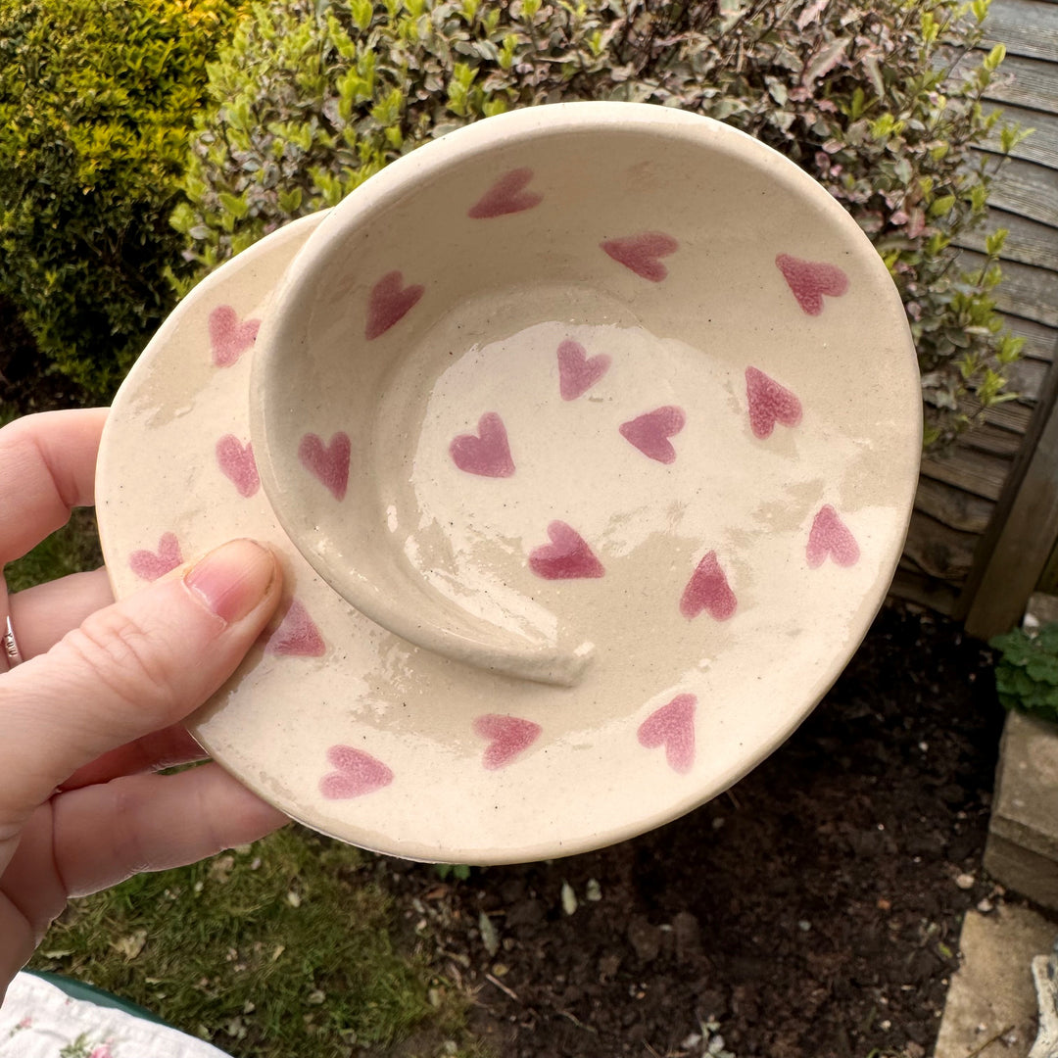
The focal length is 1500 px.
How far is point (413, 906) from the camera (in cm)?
38.0
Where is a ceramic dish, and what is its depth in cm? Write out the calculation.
Location: (529, 478)
Edges: (193, 726), (878, 263)
Span in pixels = √((878 − 193)² + (726 − 263)²) = 827 px
Actual span ≈ 13.5 cm
Depth = focal length × actual span / span in pixels = 1500 × 13.5 / 827 = 24.5 cm
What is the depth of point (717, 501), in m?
0.247
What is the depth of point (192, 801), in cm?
28.7
